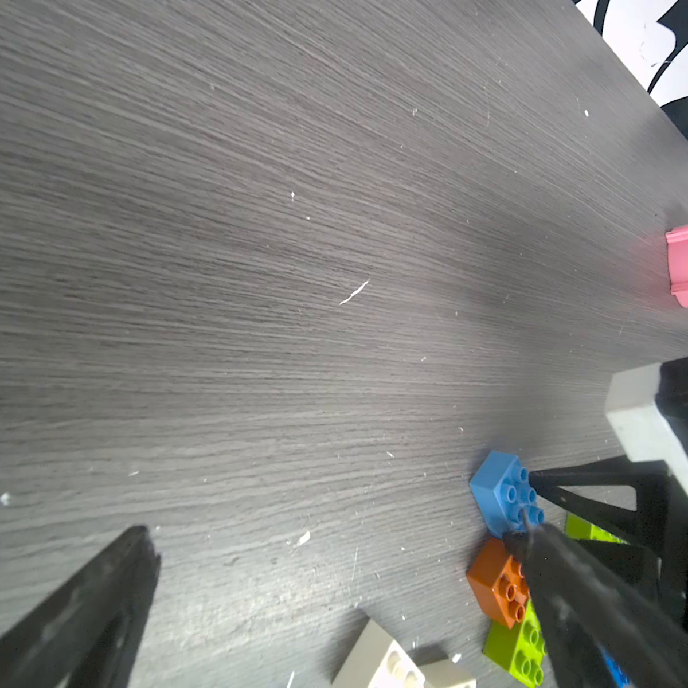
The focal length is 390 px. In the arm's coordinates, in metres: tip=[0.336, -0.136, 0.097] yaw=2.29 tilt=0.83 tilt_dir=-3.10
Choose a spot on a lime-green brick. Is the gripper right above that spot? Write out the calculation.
Lime-green brick: at (512, 648)
Where the gripper would land: (224, 485)
Offset right in the picture ≈ 0.171 m
Offset up in the picture ≈ -0.105 m
Picture right, in the arm's axes = (cos(yaw), sin(yaw)) = (cos(2.29), sin(2.29)) = (-0.659, 0.752)
Picture up, in the arm's axes = (-sin(yaw), cos(yaw)) = (-0.752, -0.659)
Move = offset right × picture right + offset up × picture up = 0.171 × (-0.659, 0.752) + (-0.105) × (-0.752, -0.659) = (-0.034, 0.198) m
Goal = tip + move = (0.336, -0.136) + (-0.034, 0.198) = (0.302, 0.062) m
Distance to move = √((-0.034)² + 0.198²) = 0.201 m
Lined up (within 0.02 m)? 0.201 ≥ 0.02, so no
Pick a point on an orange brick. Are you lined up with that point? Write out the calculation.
Orange brick: at (496, 579)
Where the gripper would land: (224, 485)
Offset right in the picture ≈ 0.159 m
Offset up in the picture ≈ -0.066 m
Picture right, in the arm's axes = (cos(yaw), sin(yaw)) = (cos(2.29), sin(2.29)) = (-0.659, 0.752)
Picture up, in the arm's axes = (-sin(yaw), cos(yaw)) = (-0.752, -0.659)
Move = offset right × picture right + offset up × picture up = 0.159 × (-0.659, 0.752) + (-0.066) × (-0.752, -0.659) = (-0.055, 0.163) m
Goal = tip + move = (0.336, -0.136) + (-0.055, 0.163) = (0.281, 0.027) m
Distance to move = √((-0.055)² + 0.163²) = 0.172 m
Lined up (within 0.02 m)? 0.172 ≥ 0.02, so no
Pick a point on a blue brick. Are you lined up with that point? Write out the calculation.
Blue brick: at (504, 495)
Where the gripper would land: (224, 485)
Offset right in the picture ≈ 0.167 m
Offset up in the picture ≈ -0.023 m
Picture right, in the arm's axes = (cos(yaw), sin(yaw)) = (cos(2.29), sin(2.29)) = (-0.659, 0.752)
Picture up, in the arm's axes = (-sin(yaw), cos(yaw)) = (-0.752, -0.659)
Move = offset right × picture right + offset up × picture up = 0.167 × (-0.659, 0.752) + (-0.023) × (-0.752, -0.659) = (-0.093, 0.141) m
Goal = tip + move = (0.336, -0.136) + (-0.093, 0.141) = (0.243, 0.005) m
Distance to move = √((-0.093)² + 0.141²) = 0.169 m
Lined up (within 0.02 m)? 0.169 ≥ 0.02, so no
